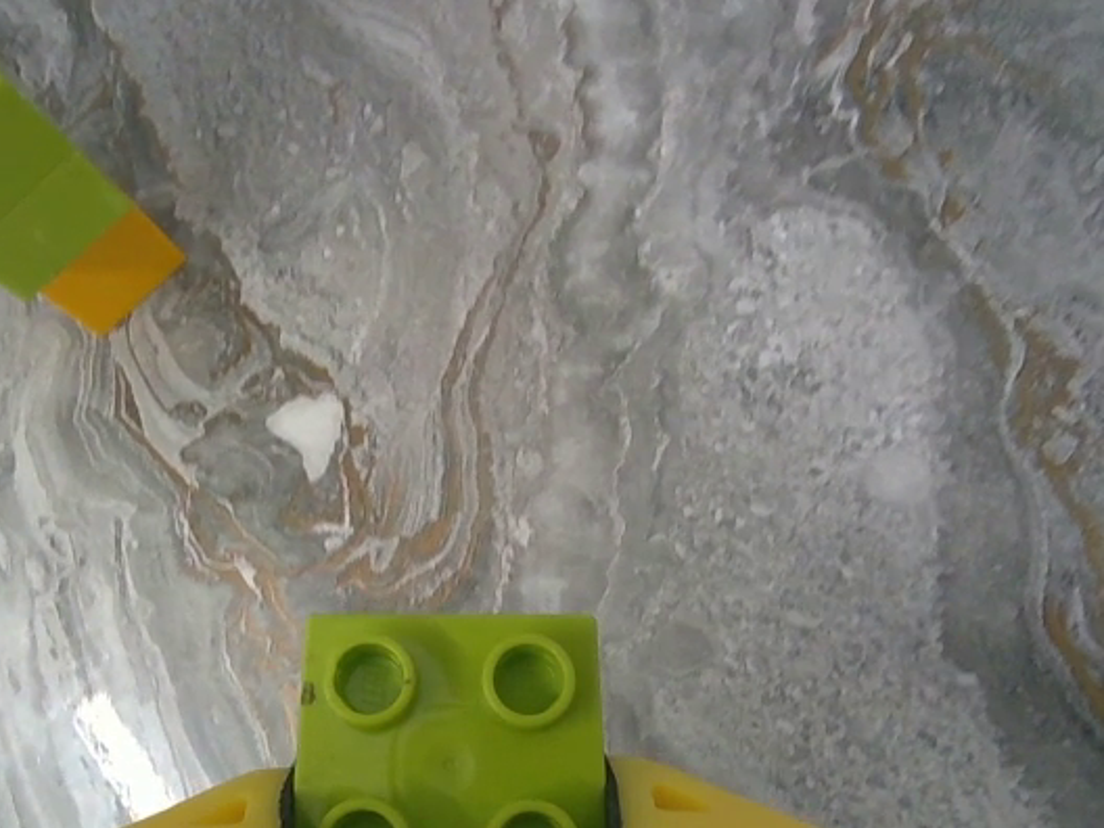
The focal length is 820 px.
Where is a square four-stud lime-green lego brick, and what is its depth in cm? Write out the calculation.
Pixel: (450, 762)
Opposite edges: (295, 776), (603, 776)
Apparent size = 603 - 295 = 308 px
Real size ≈ 3.1 cm
Distance from the camera = focal length * real size / apparent size = 820 * 3.1 / 308 = 8.3 cm
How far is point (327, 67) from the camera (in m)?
0.23
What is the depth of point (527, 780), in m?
0.08
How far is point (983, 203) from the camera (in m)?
0.17
